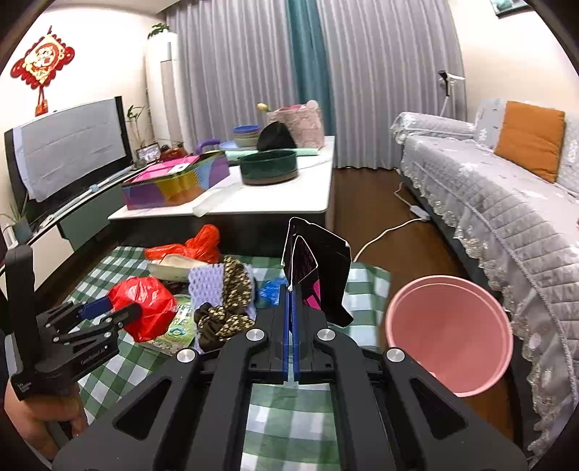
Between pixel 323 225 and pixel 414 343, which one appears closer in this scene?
pixel 323 225

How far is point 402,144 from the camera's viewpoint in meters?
1.362

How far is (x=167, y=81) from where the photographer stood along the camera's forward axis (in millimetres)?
1462

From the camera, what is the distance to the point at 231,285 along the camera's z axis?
292 mm

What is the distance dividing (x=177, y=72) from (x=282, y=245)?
7.313 ft

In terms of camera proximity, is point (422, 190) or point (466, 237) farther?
point (422, 190)

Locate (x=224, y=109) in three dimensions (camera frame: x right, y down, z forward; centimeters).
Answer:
(-67.0, -132.9, 195.5)

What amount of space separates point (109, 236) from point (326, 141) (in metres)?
1.574

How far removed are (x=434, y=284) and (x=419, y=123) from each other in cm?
144.5

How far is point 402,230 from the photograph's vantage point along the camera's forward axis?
3.368 feet

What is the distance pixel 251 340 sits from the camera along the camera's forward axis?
75 millimetres

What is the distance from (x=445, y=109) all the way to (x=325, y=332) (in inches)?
91.57

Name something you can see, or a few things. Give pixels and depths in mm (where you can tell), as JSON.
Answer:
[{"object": "pink bin", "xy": [449, 333], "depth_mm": 369}, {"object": "red knot ornament", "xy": [42, 65]}, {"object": "covered television", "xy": [68, 152]}, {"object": "grey covered sofa", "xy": [507, 225]}, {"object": "lilac foam net", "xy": [204, 286]}]

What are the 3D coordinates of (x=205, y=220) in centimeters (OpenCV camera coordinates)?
(-15.9, -3.3, 40.1)

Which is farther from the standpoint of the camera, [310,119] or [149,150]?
[149,150]

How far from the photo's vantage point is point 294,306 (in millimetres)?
102

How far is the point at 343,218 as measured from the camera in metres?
1.199

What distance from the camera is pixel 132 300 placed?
190mm
